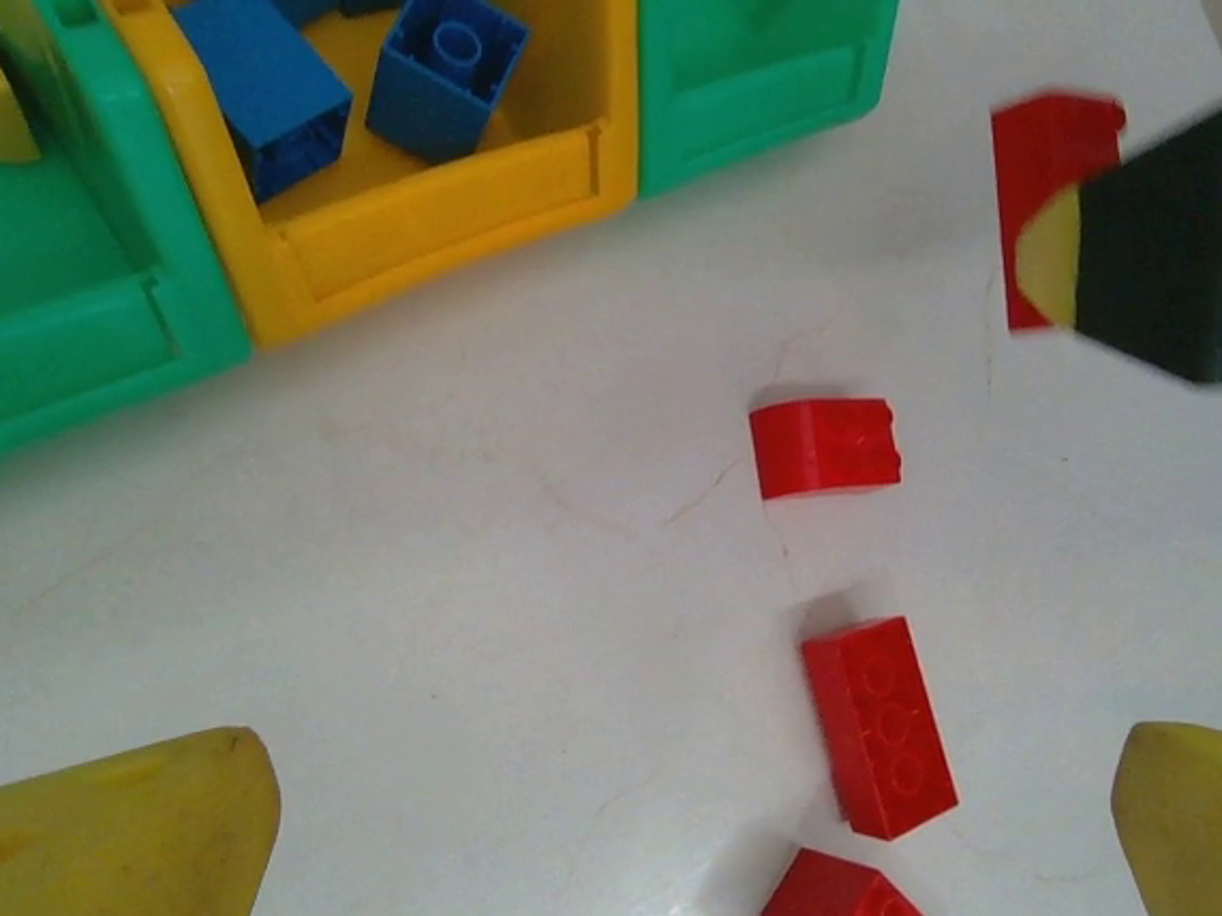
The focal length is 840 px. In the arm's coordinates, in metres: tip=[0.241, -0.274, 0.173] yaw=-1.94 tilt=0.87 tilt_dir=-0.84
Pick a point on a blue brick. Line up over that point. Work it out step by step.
Blue brick: at (281, 99)
Going straight down, the gripper lands at: (418, 739)
Offset right in the image: about -0.055 m
Offset up in the image: about 0.154 m
Image right, in the arm's axes = (cos(yaw), sin(yaw)) = (cos(-1.94), sin(-1.94)) = (-0.361, -0.933)
Image up, in the arm's axes = (-sin(yaw), cos(yaw)) = (0.933, -0.361)
Move = offset right * image right + offset up * image up = -0.055 * (-0.361, -0.933) + 0.154 * (0.933, -0.361) = (0.164, -0.004) m
Target = tip + move = (0.241, -0.274) + (0.164, -0.004) = (0.405, -0.278) m
Length of the move = sqrt(0.164^2 + (-0.004)^2) = 0.164 m
Lined up already (within 0.02 m)? 0.164 >= 0.02, so no
